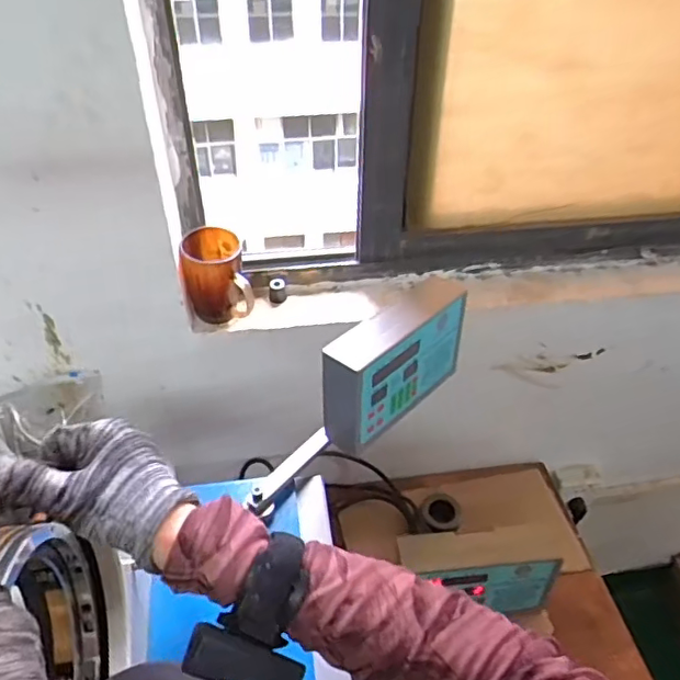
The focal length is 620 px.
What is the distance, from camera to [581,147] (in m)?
0.865

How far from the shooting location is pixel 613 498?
1.377 m

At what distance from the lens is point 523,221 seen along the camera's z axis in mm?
929

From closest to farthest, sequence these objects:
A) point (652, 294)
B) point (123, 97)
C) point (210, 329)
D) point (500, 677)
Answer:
point (500, 677), point (123, 97), point (210, 329), point (652, 294)

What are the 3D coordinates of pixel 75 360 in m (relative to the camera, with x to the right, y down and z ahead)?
(-0.366, 0.028, 0.852)

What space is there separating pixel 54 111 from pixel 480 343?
2.239 feet

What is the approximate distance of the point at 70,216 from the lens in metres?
0.718

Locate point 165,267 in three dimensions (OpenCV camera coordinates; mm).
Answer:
(-220, -92, 777)

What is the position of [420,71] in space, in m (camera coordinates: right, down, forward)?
(0.099, -0.329, 0.757)

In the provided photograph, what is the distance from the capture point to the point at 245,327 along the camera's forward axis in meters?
0.864

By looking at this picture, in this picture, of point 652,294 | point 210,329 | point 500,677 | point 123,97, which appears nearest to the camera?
point 500,677

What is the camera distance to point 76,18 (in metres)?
0.579

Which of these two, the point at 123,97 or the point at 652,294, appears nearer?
the point at 123,97

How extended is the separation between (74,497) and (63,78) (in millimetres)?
447

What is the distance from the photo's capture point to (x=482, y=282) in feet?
3.138

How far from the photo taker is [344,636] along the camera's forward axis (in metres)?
0.365

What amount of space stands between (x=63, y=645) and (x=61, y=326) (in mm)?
402

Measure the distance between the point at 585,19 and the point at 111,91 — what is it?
0.564m

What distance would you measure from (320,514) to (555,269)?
517mm

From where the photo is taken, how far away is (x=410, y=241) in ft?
2.974

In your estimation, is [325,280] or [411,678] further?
[325,280]

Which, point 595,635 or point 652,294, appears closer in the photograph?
point 595,635

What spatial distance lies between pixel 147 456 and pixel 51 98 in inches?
16.77
